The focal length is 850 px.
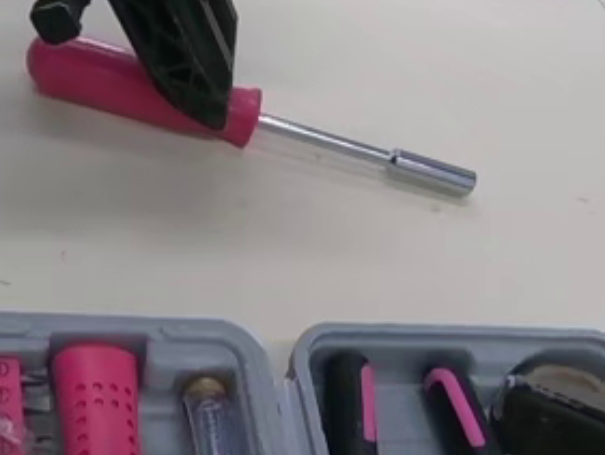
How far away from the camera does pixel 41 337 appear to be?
0.715ft

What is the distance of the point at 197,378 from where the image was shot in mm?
231

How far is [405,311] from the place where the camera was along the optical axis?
0.975 ft

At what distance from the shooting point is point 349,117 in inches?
14.00

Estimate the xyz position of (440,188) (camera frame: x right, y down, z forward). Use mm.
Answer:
(52, -14, 343)

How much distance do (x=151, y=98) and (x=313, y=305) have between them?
95 millimetres

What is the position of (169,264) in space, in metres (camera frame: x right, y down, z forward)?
(-0.045, 0.012, 0.277)

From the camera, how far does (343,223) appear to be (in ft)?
1.034

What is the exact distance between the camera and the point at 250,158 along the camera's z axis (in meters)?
0.321

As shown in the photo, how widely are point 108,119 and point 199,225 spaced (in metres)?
0.056

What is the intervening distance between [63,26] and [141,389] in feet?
0.346

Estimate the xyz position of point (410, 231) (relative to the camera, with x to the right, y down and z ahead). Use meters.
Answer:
(0.038, 0.003, 0.324)

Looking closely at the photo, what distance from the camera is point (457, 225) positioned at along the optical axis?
33.4 centimetres

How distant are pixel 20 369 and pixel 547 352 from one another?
0.537 ft

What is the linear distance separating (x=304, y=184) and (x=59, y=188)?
0.092 metres

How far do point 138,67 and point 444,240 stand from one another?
0.422 feet

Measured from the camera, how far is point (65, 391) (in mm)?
215

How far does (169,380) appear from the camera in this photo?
0.229 m
